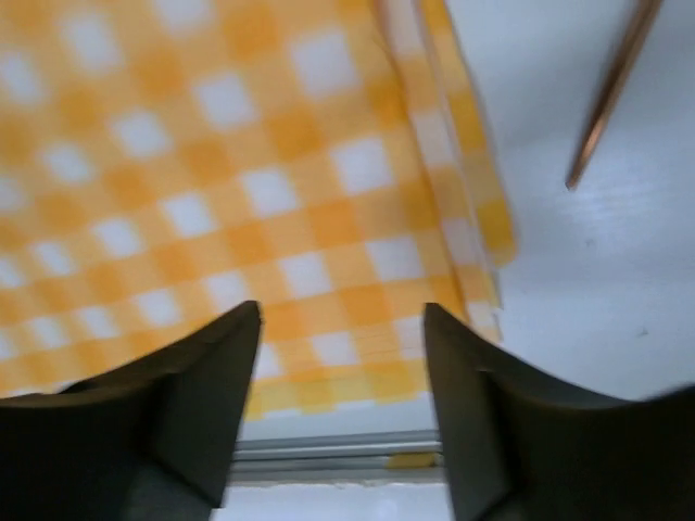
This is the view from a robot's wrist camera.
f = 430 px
1. Is it the case that the surface at (307, 143) lies farther from the camera than the surface at (602, 385)? Write 1 for yes and 0 for no.
0
2. Based on this photo, what's the distance between the surface at (242, 226) and the surface at (269, 281)? (Unit: cm) Just the number.
3.6
3. Can you tell how far the surface at (57, 104) is from the camera? (Unit: cm) Just the number.
22.1
4. How long would a straight line from the surface at (602, 385) to the surface at (307, 143) be? (Unit: cm) Just the number.
20.9
5. What's the distance to the surface at (242, 226) from the camera position? (Unit: cm) Just the number.
23.2
6. Does the surface at (673, 135) or the surface at (269, 281) sit farther from the camera?
surface at (269, 281)
7. Quick one: depth of the surface at (413, 98)? (Unit: cm) Just the number.
18.5
